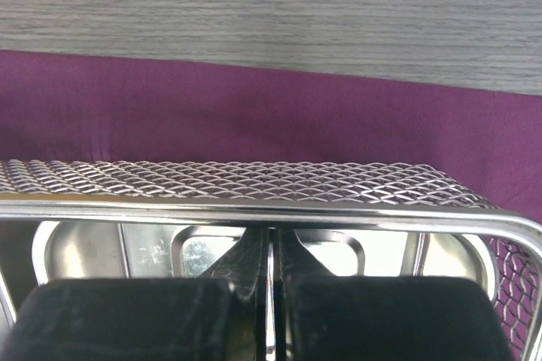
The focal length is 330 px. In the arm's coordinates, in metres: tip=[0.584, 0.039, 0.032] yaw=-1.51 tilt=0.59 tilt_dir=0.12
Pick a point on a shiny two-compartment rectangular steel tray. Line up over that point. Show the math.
Shiny two-compartment rectangular steel tray: at (123, 219)
Where the gripper would land: (272, 216)
Offset right in the image ≈ -0.034 m
Offset up in the image ≈ 0.026 m
Image right, in the arm's axes = (cos(yaw), sin(yaw)) = (cos(-1.51), sin(-1.51)) = (0.061, -0.998)
Image up, in the arm's axes = (-sin(yaw), cos(yaw)) = (0.998, 0.061)
Move = offset right × image right + offset up × image up = -0.034 × (0.061, -0.998) + 0.026 × (0.998, 0.061) = (0.024, 0.036) m
Target = tip + move = (0.584, 0.039) + (0.024, 0.036) = (0.608, 0.075) m
Distance to move = √(0.024² + 0.036²) = 0.043 m
Already lined up (within 0.02 m)? 0.043 ≥ 0.02, so no
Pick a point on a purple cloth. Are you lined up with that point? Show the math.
Purple cloth: at (57, 107)
Where the gripper would land: (272, 216)
Offset right in the image ≈ -0.096 m
Offset up in the image ≈ 0.052 m
Image right, in the arm's axes = (cos(yaw), sin(yaw)) = (cos(-1.51), sin(-1.51)) = (0.061, -0.998)
Image up, in the arm's axes = (-sin(yaw), cos(yaw)) = (0.998, 0.061)
Move = offset right × image right + offset up × image up = -0.096 × (0.061, -0.998) + 0.052 × (0.998, 0.061) = (0.046, 0.099) m
Target = tip + move = (0.584, 0.039) + (0.046, 0.099) = (0.630, 0.138) m
Distance to move = √(0.046² + 0.099²) = 0.109 m
Lined up (within 0.02 m)? 0.109 ≥ 0.02, so no
